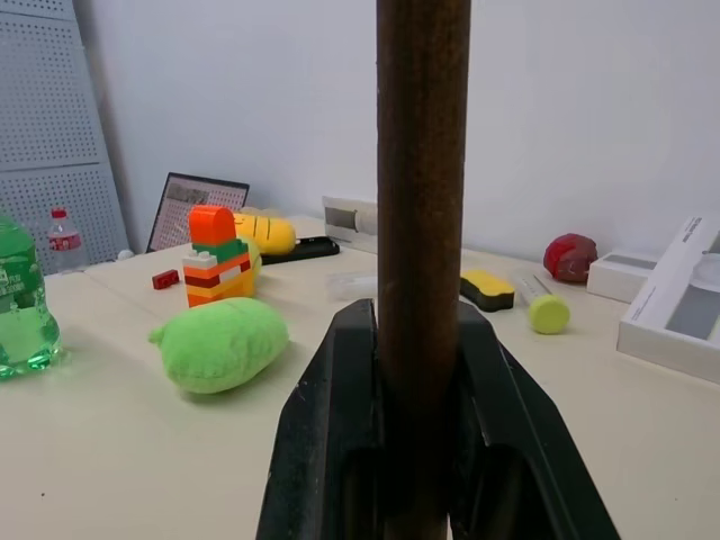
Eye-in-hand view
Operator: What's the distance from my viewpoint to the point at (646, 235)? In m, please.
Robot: Somewhere near 0.516 m.
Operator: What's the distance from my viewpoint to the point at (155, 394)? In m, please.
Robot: Somewhere near 0.327 m.
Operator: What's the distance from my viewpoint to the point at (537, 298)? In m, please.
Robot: Somewhere near 0.406 m.
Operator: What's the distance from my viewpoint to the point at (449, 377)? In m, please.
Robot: Somewhere near 0.068 m.
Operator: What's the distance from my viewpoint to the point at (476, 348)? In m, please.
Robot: Somewhere near 0.071 m.
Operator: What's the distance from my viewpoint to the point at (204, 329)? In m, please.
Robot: Somewhere near 0.310 m.
